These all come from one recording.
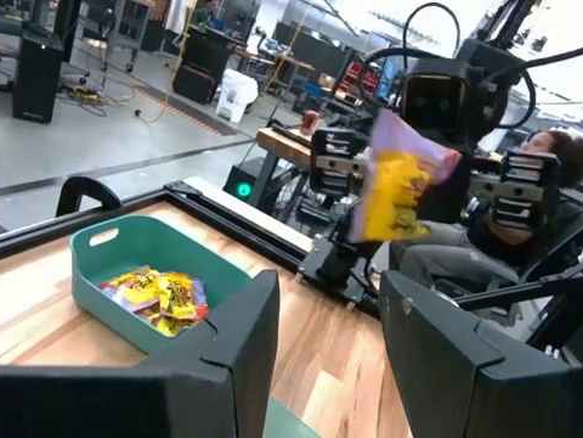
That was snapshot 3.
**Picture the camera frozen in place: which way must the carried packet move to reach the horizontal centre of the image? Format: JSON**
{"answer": "left"}

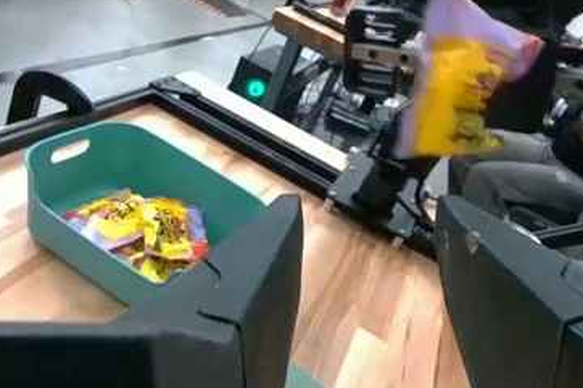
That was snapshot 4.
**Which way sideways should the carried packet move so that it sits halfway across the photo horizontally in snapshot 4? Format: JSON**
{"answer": "left"}

